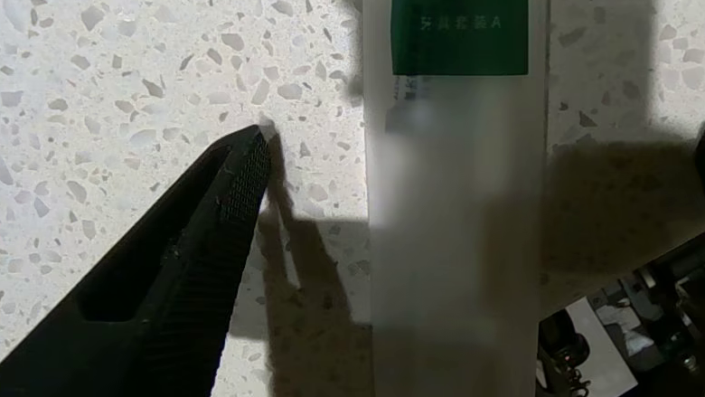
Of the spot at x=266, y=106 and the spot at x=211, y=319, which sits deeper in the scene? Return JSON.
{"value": "spot at x=266, y=106"}
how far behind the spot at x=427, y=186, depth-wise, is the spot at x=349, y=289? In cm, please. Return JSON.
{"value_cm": 5.5}
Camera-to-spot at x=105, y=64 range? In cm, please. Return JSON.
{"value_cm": 14.0}
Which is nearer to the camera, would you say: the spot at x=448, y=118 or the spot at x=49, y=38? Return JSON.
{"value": "spot at x=448, y=118"}
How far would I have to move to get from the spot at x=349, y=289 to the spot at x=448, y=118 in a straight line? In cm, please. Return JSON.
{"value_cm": 6.5}
